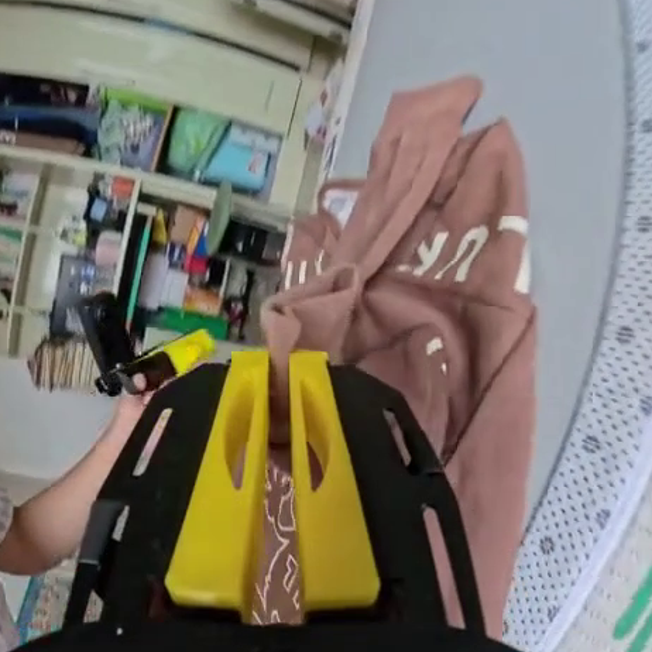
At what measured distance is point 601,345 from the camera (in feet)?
0.67

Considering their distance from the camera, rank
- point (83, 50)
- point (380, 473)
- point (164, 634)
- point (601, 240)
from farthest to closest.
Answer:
point (83, 50) → point (601, 240) → point (380, 473) → point (164, 634)

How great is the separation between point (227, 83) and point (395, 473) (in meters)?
2.42

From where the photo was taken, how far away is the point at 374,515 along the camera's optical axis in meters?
0.07

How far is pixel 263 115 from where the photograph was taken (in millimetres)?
2087

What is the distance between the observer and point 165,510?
0.07m

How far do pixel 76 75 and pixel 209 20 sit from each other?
0.79 metres

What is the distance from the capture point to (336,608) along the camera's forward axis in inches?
2.15

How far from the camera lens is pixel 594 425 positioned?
0.654 feet

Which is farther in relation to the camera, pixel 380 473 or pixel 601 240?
pixel 601 240

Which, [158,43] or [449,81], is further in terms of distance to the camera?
[158,43]

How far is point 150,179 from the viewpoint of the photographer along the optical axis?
6.217 ft

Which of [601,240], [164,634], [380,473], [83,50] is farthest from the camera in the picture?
[83,50]

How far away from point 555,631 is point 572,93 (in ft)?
1.18

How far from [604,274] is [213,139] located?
87.90 inches

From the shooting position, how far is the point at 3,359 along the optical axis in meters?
2.15

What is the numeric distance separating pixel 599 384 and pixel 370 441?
0.19 m

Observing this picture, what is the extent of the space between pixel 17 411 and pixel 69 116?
2.02m

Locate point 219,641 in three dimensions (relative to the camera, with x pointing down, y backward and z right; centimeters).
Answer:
(4.3, -4.2, -1.4)

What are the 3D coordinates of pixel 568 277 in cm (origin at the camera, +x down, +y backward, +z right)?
(-3.4, -23.3, 15.7)

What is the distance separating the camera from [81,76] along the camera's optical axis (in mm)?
1664

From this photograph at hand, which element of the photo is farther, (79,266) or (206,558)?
(79,266)

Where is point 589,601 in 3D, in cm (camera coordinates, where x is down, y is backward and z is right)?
(15.1, -16.6, 15.7)
